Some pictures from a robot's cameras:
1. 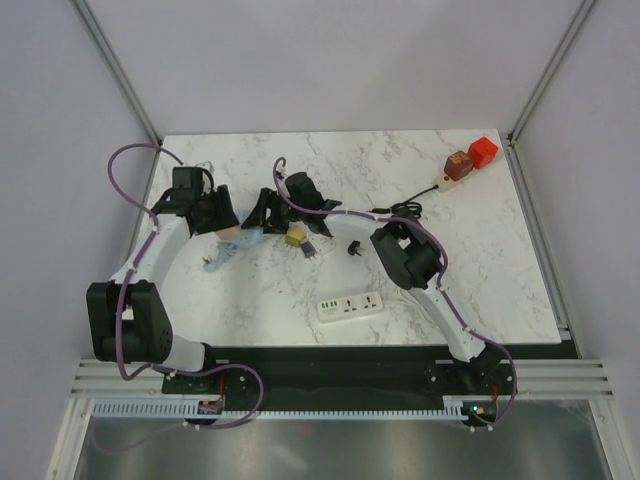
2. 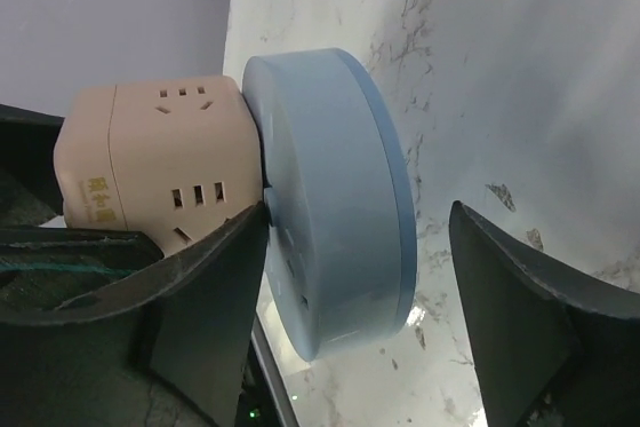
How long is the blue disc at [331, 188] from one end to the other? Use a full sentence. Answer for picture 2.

Measured along its longest side, the blue disc at [331, 188] is about 0.086 metres.

